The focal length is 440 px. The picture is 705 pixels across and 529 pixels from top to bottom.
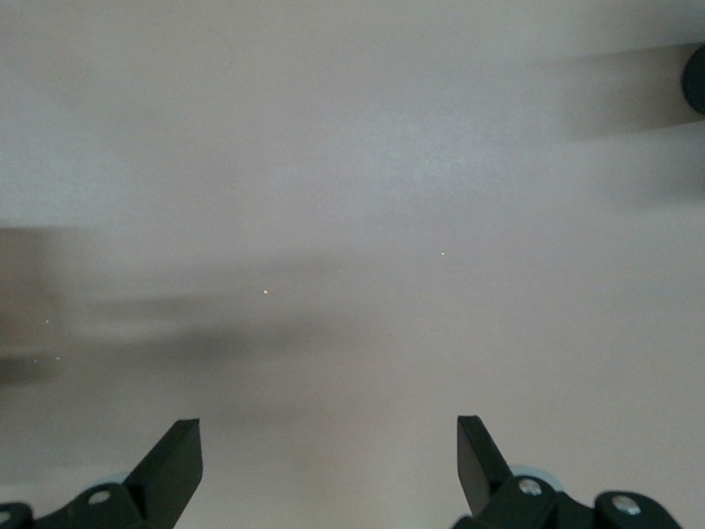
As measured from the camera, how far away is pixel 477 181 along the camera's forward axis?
568mm

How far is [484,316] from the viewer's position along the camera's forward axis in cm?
59.2

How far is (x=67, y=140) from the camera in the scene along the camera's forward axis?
575 mm

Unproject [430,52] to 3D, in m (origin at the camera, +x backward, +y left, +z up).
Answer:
(-0.547, -0.098, 0.267)

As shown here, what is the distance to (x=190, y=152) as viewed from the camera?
0.57m

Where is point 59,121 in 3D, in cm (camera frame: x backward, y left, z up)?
(-57.2, 38.4, 18.8)

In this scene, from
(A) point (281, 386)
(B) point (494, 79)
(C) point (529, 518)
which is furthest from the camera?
(A) point (281, 386)

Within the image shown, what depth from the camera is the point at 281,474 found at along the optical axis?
0.63 meters

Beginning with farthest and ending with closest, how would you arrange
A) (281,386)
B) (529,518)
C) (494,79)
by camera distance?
(281,386)
(494,79)
(529,518)

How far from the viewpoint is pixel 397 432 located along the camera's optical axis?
61.8 cm

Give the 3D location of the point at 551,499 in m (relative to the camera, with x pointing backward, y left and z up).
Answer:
(-0.099, -0.046, -0.054)

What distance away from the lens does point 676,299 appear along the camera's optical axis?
581 mm

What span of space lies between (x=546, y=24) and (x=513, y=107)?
0.351 feet

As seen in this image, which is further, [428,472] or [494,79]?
[428,472]

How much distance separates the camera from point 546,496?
100 mm

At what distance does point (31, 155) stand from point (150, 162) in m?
0.16

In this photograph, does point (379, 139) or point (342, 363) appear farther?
point (342, 363)

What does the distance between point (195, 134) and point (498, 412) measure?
558 millimetres

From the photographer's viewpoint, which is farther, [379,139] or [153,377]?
[153,377]

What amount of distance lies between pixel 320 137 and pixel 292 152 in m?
0.04

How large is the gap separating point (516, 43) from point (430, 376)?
1.471ft

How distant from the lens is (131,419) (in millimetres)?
626

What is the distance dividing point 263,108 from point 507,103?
31.2cm
